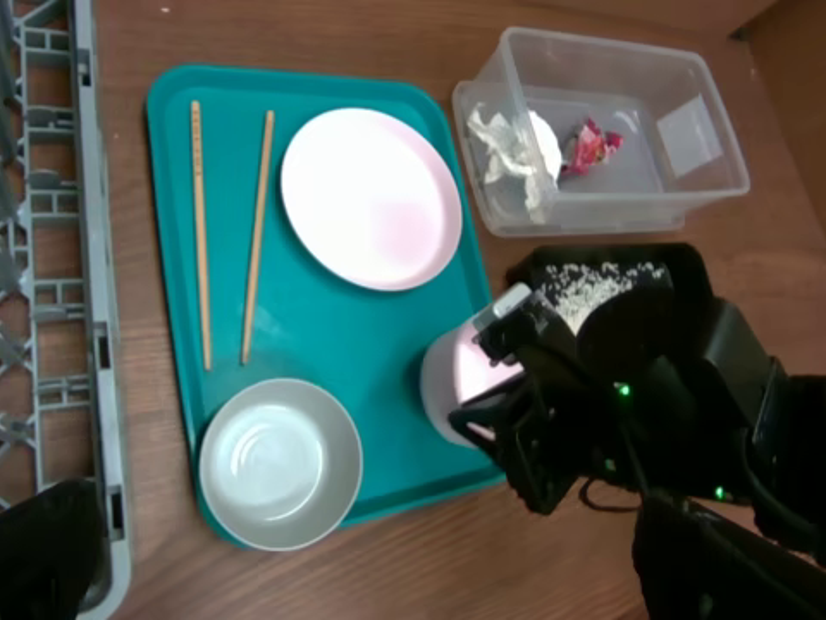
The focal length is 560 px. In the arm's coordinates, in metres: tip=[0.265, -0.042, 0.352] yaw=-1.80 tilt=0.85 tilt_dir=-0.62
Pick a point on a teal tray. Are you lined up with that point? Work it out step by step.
Teal tray: at (343, 336)
Going straight down, the gripper lands at: (168, 493)
Error right in the image ≈ 0.132 m
Error up in the image ≈ 0.134 m
Image right, in the arm's axes = (cos(yaw), sin(yaw)) = (cos(-1.80), sin(-1.80)) = (-0.227, -0.974)
Image up, in the arm's axes = (-sin(yaw), cos(yaw)) = (0.974, -0.227)
Move = error right × image right + error up × image up = 0.132 × (-0.227, -0.974) + 0.134 × (0.974, -0.227) = (0.101, -0.159) m
Target = tip + move = (0.265, -0.042) + (0.101, -0.159) = (0.366, -0.201) m
Distance to move = √(0.101² + (-0.159)²) = 0.188 m
Lined up (within 0.02 m)? 0.188 ≥ 0.02, so no
